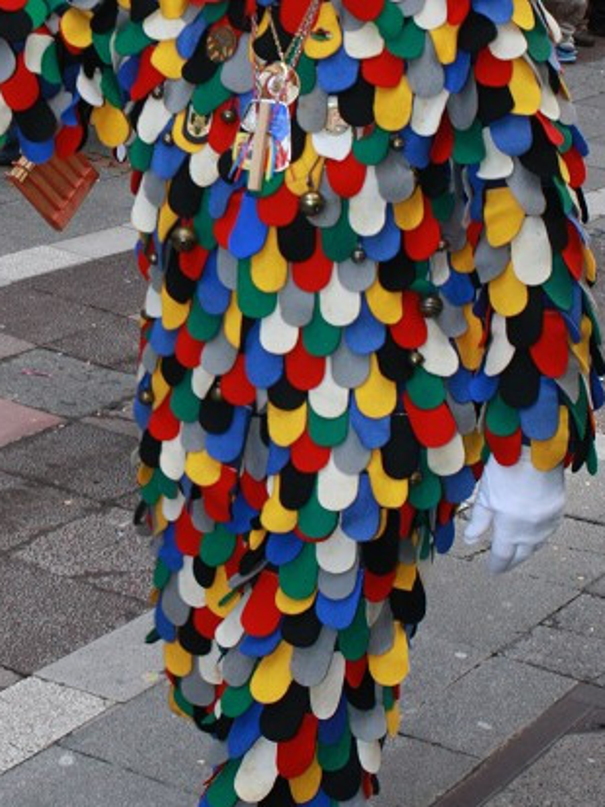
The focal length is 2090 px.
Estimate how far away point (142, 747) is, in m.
4.121
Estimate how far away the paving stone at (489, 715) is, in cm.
433.6
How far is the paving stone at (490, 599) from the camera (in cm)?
489.5
